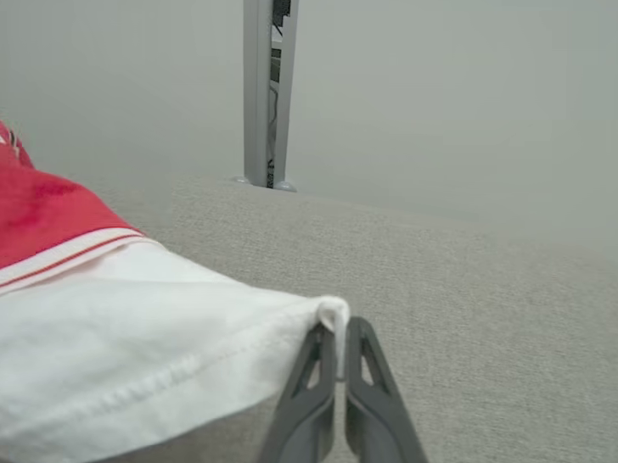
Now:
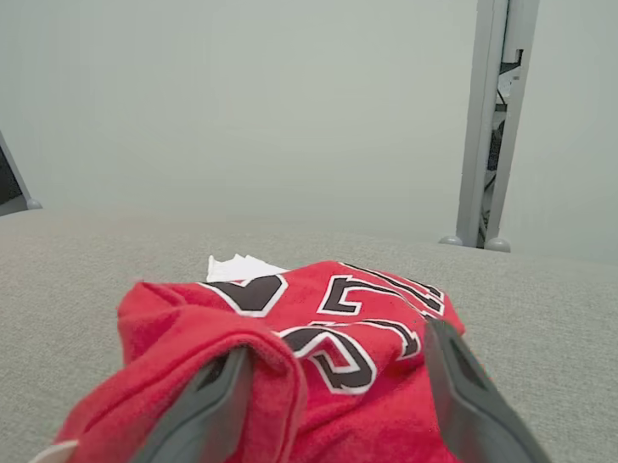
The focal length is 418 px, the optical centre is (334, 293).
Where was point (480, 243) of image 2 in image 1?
[269, 185]
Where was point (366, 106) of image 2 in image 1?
[136, 24]
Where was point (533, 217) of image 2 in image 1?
[314, 163]
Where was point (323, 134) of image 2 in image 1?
[90, 51]
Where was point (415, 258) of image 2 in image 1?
[143, 182]
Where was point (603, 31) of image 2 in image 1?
out of view
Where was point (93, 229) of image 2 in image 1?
out of view
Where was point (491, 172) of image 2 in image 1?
[273, 114]
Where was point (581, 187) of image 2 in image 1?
[353, 136]
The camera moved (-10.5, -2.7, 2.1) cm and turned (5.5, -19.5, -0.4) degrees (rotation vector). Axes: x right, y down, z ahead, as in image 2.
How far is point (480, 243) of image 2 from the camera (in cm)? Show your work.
Same point in image 1: (269, 185)
Lens distortion: small
With the camera's turn undone = (269, 185) rotated by (-5.5, 19.5, 0.4) degrees = (413, 227)
Parallax in x = 413 - 480 = -67 px
Pixels from centre = 413 - 334 = 79 px
Depth = (focal length * move right - pixels from centre * move ahead) / parallax = (418 * (-10.5) - 79 * 2.1) / (-67) = (-4389 - 165.9) / (-67) = -4554.9 / (-67) = 68.0 cm
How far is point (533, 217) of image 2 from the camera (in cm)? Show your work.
Same point in image 1: (314, 163)
Lens distortion: small
With the camera's turn undone = (314, 163) rotated by (-5.5, 19.5, 0.4) degrees = (459, 202)
Parallax in x = 459 - 533 = -74 px
Pixels from centre = 459 - 334 = 125 px
Depth = (focal length * move right - pixels from centre * move ahead) / parallax = (418 * (-10.5) - 125 * 2.1) / (-74) = (-4389 - 262.5) / (-74) = -4651.5 / (-74) = 62.9 cm
